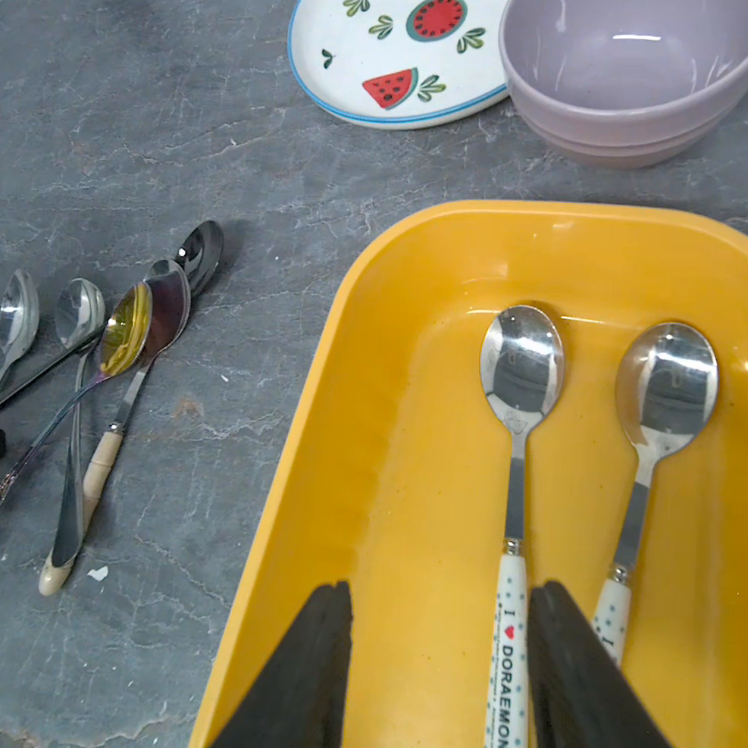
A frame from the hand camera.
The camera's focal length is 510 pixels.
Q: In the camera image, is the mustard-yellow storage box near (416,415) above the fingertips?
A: yes
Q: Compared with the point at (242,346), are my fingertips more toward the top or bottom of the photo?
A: bottom
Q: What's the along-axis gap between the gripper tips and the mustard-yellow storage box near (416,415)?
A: roughly 13.2 cm
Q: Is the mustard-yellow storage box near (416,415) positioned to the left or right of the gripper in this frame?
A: left
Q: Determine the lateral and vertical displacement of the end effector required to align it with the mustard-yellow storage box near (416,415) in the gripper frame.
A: 1.1 cm left; 5.6 cm down
